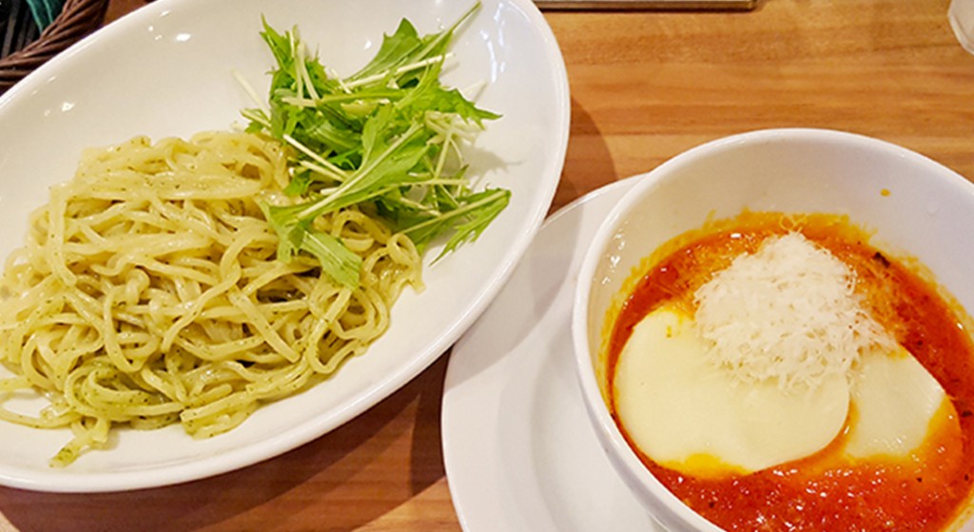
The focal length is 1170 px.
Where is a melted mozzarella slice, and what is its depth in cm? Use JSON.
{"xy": [714, 404], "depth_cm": 33.4}
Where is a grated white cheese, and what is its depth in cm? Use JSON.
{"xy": [785, 315], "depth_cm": 33.8}
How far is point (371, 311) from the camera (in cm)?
41.7
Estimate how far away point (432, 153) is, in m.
0.451
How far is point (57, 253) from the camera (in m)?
0.414
